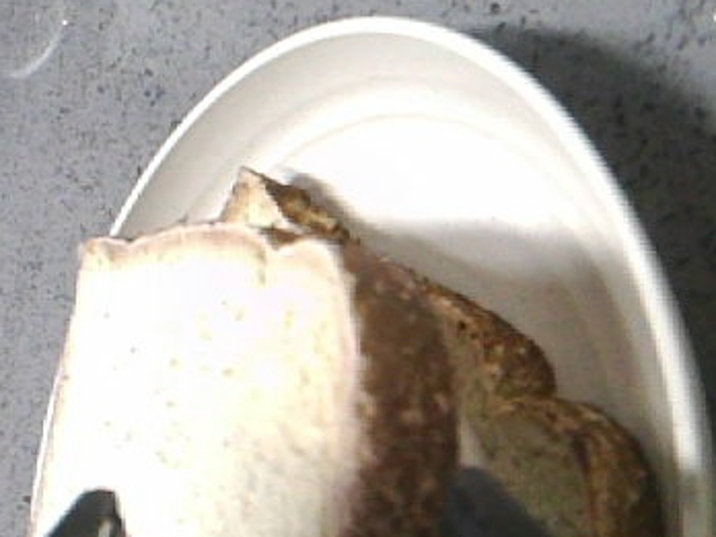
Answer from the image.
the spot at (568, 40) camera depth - 20.0 centimeters
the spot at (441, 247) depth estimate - 21.5 centimeters
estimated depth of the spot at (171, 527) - 17.2 centimeters
